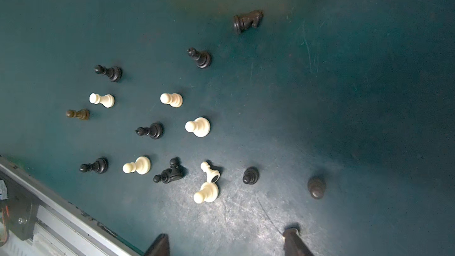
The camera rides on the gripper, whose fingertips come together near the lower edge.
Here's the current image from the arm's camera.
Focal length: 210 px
Operator: How much approach distance remains between the fingertips and the white pawn located at (142, 165)? Roughly is fine.
Robot: About 16 cm.
Operator: How much approach distance remains between the fingertips and the brown pawn located at (81, 114)? Roughly is fine.
Robot: About 23 cm.
Operator: How much do the fingers need to go left or right to get in line with the white pawn located at (142, 165)? Roughly is fine.
Robot: Left 10 cm.
Operator: how much to nudge the hand left or right for the brown pawn located at (81, 114)
Roughly is fine.
Robot: Left 21 cm.
